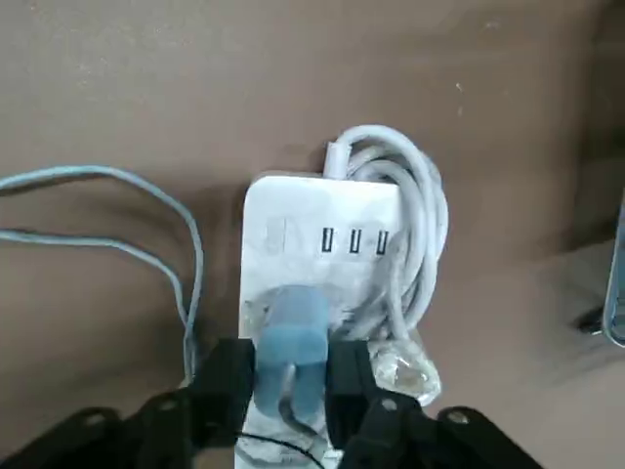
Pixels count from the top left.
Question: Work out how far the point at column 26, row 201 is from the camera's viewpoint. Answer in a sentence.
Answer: It's 16.3 centimetres away.

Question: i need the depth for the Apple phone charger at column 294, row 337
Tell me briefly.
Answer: Roughly 13.3 centimetres.

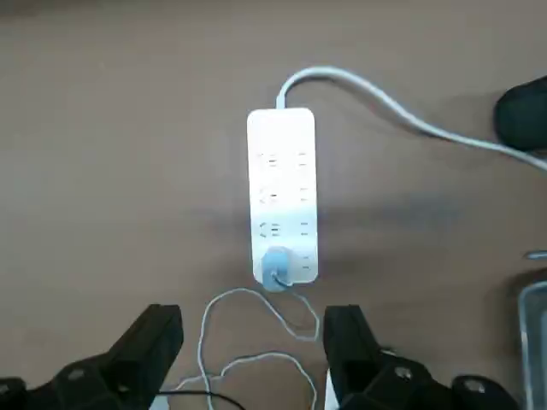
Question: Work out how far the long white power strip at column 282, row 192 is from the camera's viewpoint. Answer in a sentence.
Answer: It's 41.3 centimetres away.

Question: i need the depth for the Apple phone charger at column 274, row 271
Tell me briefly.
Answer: Roughly 36.6 centimetres.

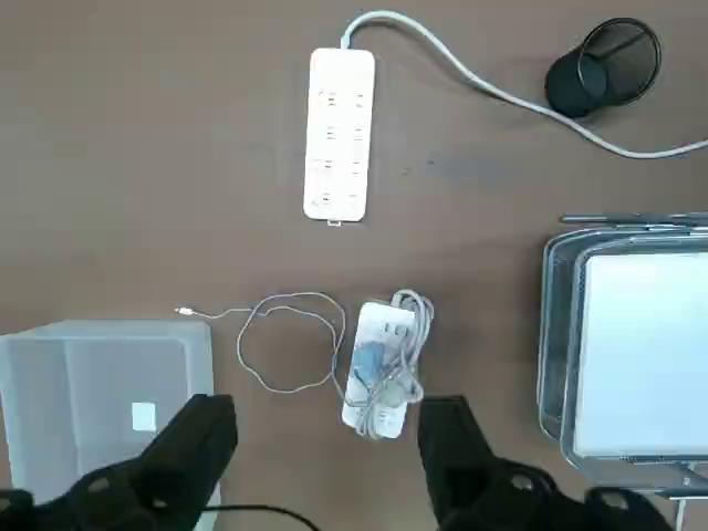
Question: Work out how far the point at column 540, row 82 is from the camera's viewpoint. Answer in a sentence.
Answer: It's 55.1 centimetres away.

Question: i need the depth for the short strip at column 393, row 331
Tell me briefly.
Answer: Roughly 57.1 centimetres.

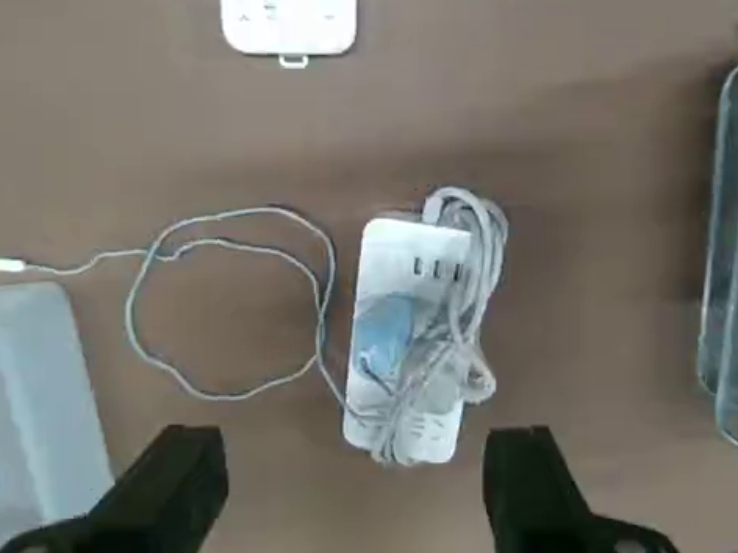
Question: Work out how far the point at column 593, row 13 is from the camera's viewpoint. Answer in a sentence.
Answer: It's 38.8 centimetres away.

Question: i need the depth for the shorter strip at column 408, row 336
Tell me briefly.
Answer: Roughly 41.0 centimetres.

